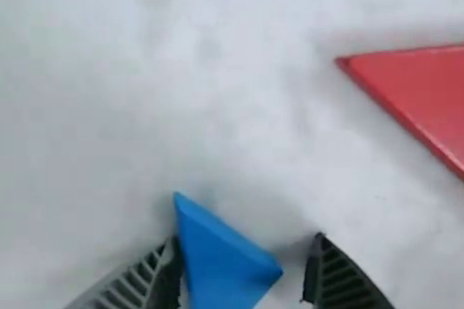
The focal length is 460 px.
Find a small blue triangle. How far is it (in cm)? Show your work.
Position in the image: (221, 277)
Endpoints: (186, 278), (278, 263)
Span in the image = √((278 - 186)² + (278 - 263)²) = 93 px
Actual span ≈ 2.7 cm
Depth = focal length · actual span / span in the image = 460 · 2.7 / 93 = 13.4 cm
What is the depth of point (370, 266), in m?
0.139
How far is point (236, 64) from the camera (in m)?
0.118
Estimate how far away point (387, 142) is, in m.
0.126
